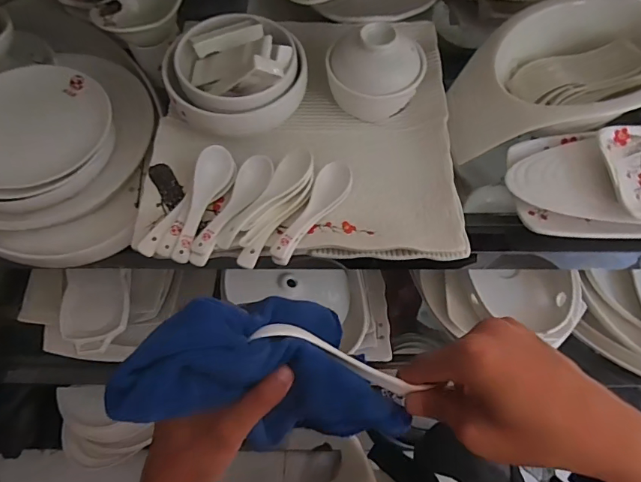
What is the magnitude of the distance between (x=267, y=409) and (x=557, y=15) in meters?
0.577

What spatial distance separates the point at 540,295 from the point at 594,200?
0.723 feet

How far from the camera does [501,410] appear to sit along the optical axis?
0.240 metres

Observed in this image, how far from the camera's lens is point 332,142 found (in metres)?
0.515

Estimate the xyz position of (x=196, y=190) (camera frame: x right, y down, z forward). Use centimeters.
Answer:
(-12.5, -5.1, 44.7)

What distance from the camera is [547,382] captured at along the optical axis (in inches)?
9.32

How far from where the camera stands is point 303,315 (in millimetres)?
316

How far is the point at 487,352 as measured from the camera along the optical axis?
24.7 centimetres

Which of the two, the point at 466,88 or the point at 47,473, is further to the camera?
the point at 47,473

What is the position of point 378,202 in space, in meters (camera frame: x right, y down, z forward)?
(0.063, -0.042, 0.475)

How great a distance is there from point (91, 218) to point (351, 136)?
308 millimetres

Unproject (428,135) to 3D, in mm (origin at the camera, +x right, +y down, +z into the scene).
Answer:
(122, -119, 494)

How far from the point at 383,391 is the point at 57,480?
5.049 feet

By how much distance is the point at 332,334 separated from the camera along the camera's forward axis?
0.323 metres

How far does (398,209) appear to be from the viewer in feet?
1.531

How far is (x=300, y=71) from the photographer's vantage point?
0.481 meters

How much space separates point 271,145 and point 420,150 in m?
0.171

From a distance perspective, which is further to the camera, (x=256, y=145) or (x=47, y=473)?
(x=47, y=473)

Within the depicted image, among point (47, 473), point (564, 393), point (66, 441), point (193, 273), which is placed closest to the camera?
point (564, 393)

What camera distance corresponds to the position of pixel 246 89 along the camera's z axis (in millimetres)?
467

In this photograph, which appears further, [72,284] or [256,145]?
[72,284]

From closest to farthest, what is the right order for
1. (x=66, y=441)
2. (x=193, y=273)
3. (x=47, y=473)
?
(x=193, y=273), (x=66, y=441), (x=47, y=473)

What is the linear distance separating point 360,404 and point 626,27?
0.550 m
